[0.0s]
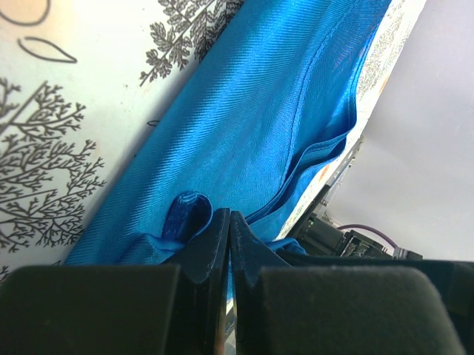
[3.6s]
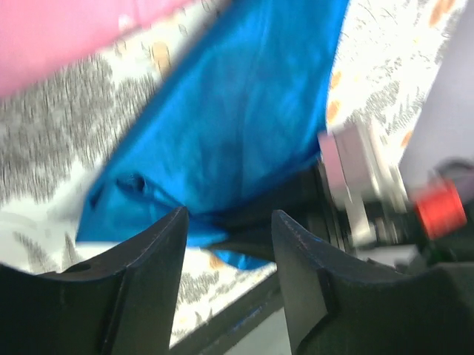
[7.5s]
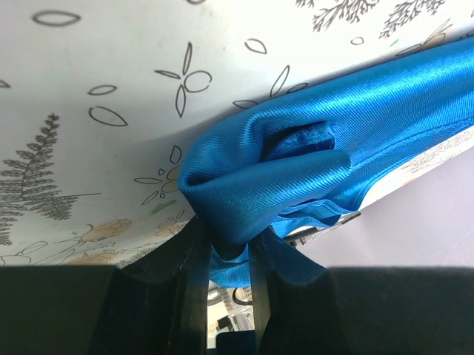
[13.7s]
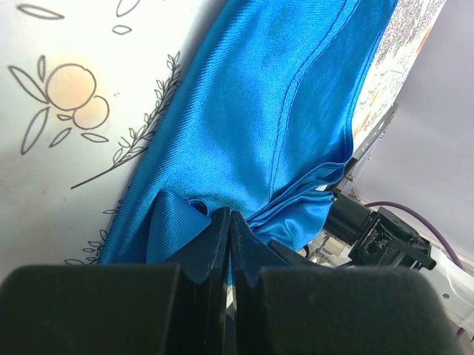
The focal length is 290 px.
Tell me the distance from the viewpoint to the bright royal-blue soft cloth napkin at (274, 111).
Approximately 0.135 meters.
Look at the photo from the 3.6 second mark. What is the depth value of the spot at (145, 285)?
Approximately 0.081 meters.
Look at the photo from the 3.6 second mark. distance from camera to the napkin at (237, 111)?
Approximately 0.233 meters.
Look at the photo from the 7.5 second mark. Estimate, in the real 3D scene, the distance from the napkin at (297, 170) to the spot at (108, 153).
Approximately 0.053 meters.
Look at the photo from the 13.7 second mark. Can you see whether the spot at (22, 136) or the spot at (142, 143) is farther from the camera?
The spot at (142, 143).
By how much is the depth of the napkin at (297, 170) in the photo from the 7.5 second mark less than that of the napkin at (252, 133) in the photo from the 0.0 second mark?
0.048 meters.
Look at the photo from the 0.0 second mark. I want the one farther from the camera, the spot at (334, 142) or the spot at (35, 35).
The spot at (334, 142).
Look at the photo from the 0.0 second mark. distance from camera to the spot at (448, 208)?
Approximately 0.612 meters.
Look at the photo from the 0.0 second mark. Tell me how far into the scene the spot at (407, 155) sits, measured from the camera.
Approximately 0.601 meters.
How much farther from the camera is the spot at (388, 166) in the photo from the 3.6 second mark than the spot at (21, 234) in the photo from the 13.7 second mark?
0.081 meters.
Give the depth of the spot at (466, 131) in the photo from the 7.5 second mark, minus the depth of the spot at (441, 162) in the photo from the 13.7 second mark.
-0.283 meters.
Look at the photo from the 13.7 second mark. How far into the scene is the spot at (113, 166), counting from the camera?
Approximately 0.079 meters.
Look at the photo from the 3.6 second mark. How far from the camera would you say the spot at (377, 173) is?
Approximately 0.145 meters.
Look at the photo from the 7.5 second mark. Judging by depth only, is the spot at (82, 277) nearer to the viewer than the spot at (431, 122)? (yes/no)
Yes.
